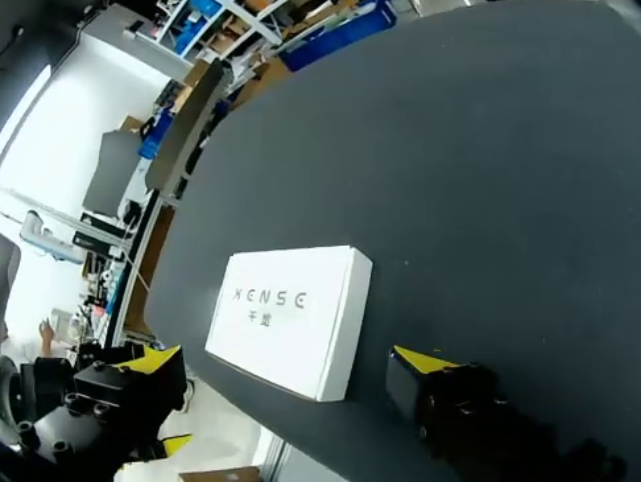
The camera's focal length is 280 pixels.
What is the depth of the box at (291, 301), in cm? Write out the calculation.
Real span ~ 13.5 cm
Edges: (272, 383), (305, 249)
Span in pixels = sqrt((305 - 272)**2 + (383 - 249)**2) = 138 px
Depth = focal length * real span / span in pixels = 280 * 13.5 / 138 = 27.4 cm
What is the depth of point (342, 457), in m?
0.21
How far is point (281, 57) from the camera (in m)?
2.13
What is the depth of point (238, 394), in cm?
33.3
